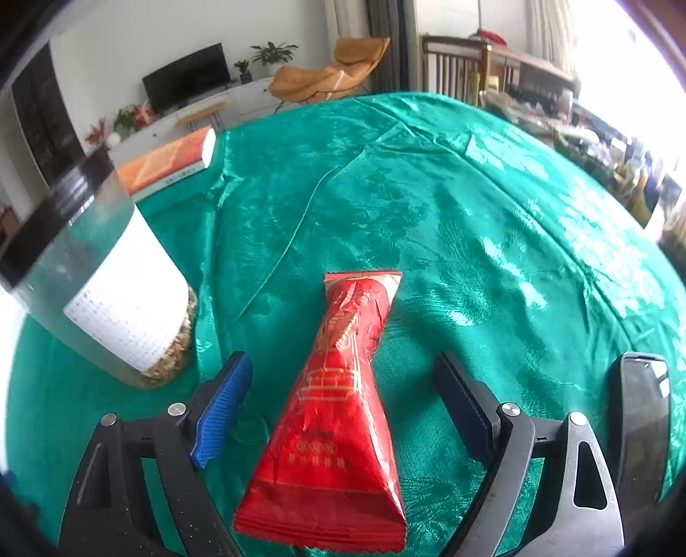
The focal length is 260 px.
(1) Depth estimate for pixel x=425, y=306, please. In cm, please. Number only.
Solution: 13.8
(2) What's the camera depth reading for the red snack packet located at x=338, y=399, in cm? Number only.
Solution: 7.1
(3) How much distance separates the camera from pixel x=243, y=93, in cm? Number only.
Solution: 195.1
(4) For this image, determine the depth of pixel x=347, y=351. In cm, please. Number only.
Solution: 8.7
(5) How far is pixel x=415, y=448 from where the picture was taken, in cm? Number only.
Solution: 9.5
(6) Can you tell how far pixel x=120, y=334 is from the camera, in cm? Number only.
Solution: 8.9
(7) How far off is pixel x=224, y=432 from whoever took this picture, in cm? Number only.
Solution: 8.1
